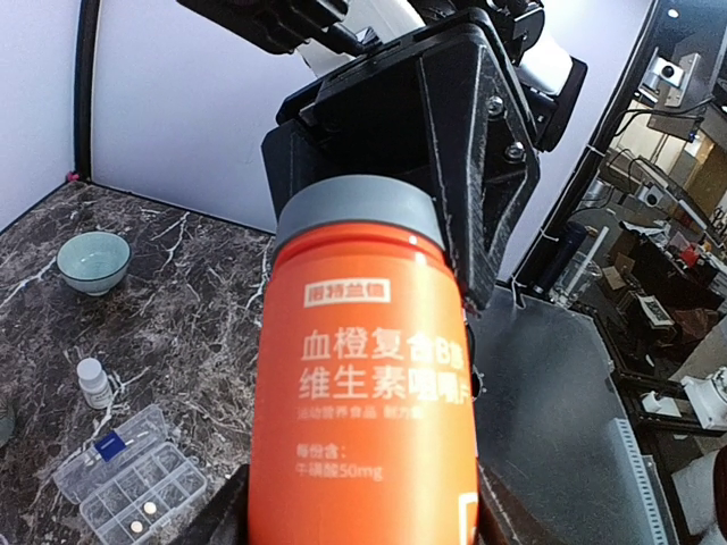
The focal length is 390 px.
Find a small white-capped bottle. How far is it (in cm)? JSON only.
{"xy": [92, 375], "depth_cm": 33.2}
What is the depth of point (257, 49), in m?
0.591
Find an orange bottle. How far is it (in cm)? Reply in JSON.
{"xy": [365, 460], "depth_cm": 6.2}
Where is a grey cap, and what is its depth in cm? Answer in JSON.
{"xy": [357, 198], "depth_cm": 9.0}
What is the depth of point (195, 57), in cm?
60.0
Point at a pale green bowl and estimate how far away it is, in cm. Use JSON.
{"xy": [94, 260], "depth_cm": 49.1}
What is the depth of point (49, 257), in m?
0.494
